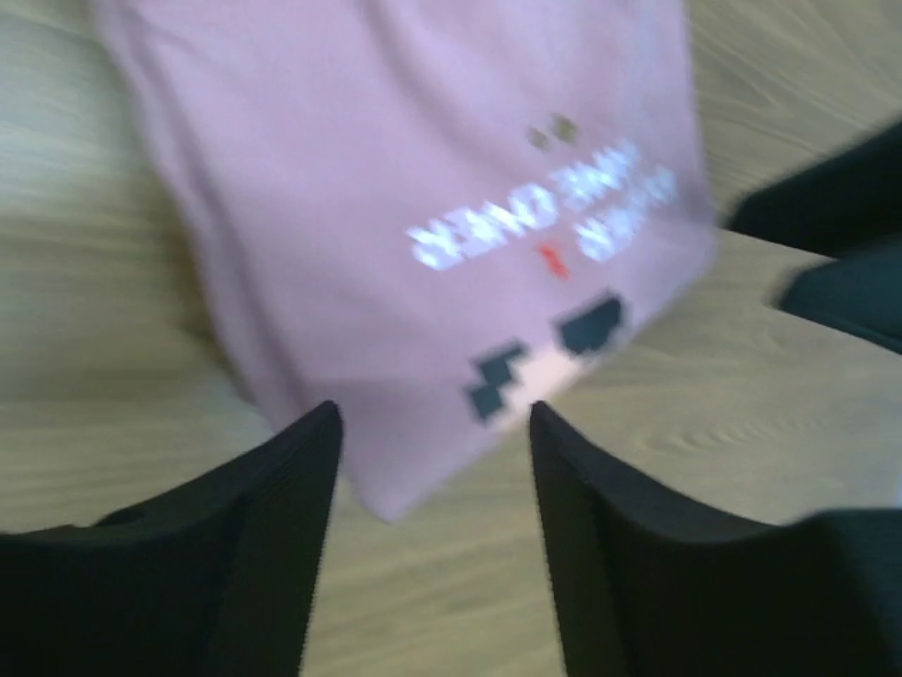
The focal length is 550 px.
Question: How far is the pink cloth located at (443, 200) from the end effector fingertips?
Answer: 7.6 centimeters

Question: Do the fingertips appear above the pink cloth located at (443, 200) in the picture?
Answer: no

